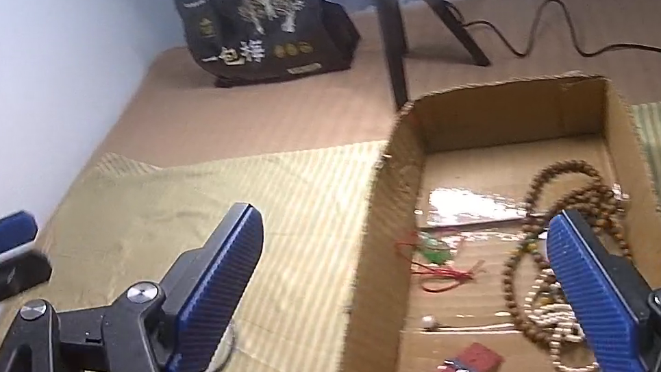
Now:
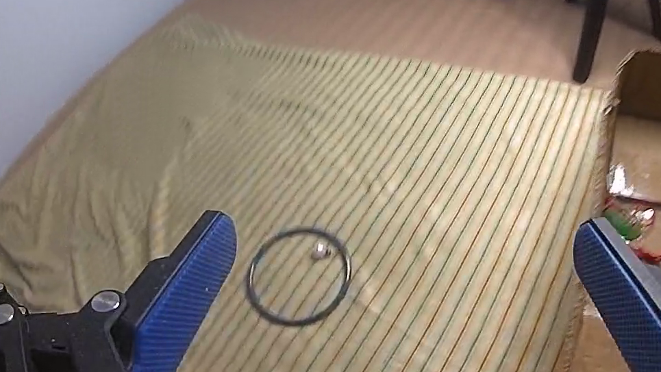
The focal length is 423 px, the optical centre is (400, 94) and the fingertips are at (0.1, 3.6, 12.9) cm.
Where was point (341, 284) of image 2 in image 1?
[230, 342]
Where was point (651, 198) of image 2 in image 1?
[459, 222]
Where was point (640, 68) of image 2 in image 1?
[426, 111]
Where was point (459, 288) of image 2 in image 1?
[308, 329]
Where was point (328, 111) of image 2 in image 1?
[211, 212]
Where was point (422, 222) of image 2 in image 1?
[279, 284]
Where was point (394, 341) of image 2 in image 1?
out of view
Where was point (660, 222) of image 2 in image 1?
[470, 242]
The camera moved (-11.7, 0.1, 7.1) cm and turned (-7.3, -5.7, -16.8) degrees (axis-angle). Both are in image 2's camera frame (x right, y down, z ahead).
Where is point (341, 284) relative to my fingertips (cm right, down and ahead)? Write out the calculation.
In image 1: (230, 342)
Lens distortion: too large to triangulate
Depth by eye ≈ 24.0 cm
Right of the camera ≈ -3.6 cm
Down from the camera ≈ 11.7 cm
Offset = (right, down, depth) − fingertips = (-3.6, 11.7, 24.0) − (0.1, 3.6, 12.9) = (-3.7, 8.1, 11.1) cm
Between the fingers? no
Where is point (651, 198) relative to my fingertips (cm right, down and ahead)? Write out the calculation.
In image 1: (459, 222)
Lens distortion: too large to triangulate
Depth by eye ≈ 24.0 cm
Right of the camera ≈ 16.8 cm
Down from the camera ≈ 7.0 cm
Offset = (right, down, depth) − fingertips = (16.8, 7.0, 24.0) − (0.1, 3.6, 12.9) = (16.7, 3.4, 11.1) cm
Between the fingers? no
